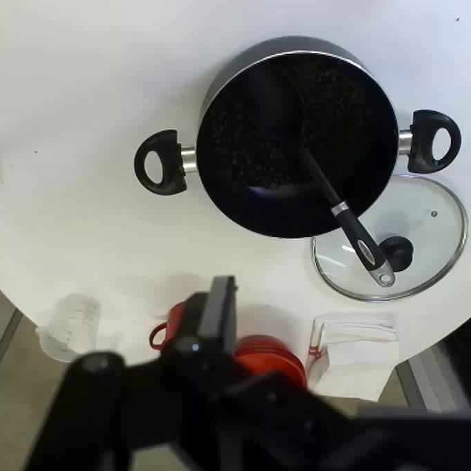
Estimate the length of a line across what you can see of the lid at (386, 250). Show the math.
Actual size ~ 24.2 cm
Endpoints: (335, 290), (456, 197)
Size in pixels = sqrt((456 - 335)**2 + (290 - 197)**2) = 153 px
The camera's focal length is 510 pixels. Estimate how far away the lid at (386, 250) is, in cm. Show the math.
Depth = focal length * actual size / size in pixels = 510 * 24.2 / 153 = 80.7 cm
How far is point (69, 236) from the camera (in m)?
0.768
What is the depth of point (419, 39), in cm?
63.8
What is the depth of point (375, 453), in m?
0.078
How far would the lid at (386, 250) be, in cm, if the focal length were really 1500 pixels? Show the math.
Depth = focal length * actual size / size in pixels = 1500 * 24.2 / 153 = 237.3 cm
